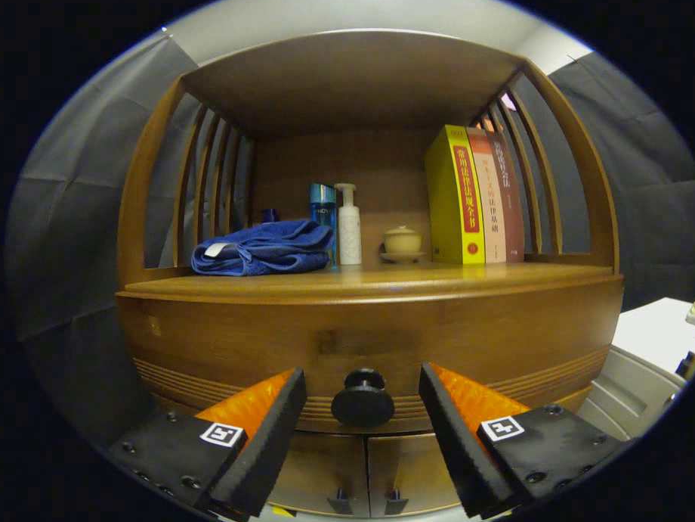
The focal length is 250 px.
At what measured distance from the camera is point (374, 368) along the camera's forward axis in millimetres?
166

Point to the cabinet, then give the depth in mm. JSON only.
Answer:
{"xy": [188, 346], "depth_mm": 184}

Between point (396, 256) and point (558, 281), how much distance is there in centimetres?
31.8

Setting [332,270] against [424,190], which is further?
[424,190]

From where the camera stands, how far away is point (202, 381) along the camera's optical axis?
0.595 ft

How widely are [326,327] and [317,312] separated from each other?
0.046 feet

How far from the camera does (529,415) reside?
0.178ft

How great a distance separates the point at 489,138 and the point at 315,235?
1.228ft

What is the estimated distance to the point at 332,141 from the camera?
1.790ft

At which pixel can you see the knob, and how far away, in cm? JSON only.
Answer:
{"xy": [362, 399], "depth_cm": 12.2}

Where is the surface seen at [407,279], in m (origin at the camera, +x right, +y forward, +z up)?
(0.047, 0.191, -0.017)

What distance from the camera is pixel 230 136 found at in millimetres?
430

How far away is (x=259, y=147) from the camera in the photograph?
55.8 centimetres

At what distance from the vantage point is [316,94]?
0.37 m

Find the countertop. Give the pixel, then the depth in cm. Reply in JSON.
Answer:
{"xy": [369, 282], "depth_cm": 18.7}

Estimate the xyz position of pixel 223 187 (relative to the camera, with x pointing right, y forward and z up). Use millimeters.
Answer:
(-253, 442, 173)

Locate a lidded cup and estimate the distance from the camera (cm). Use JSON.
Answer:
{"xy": [402, 240], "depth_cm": 44.9}

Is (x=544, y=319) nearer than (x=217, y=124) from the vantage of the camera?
Yes

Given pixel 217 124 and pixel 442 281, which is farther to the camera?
pixel 217 124

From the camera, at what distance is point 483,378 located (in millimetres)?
159

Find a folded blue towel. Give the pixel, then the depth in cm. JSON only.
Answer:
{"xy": [264, 250], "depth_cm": 28.1}

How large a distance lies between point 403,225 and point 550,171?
0.34m
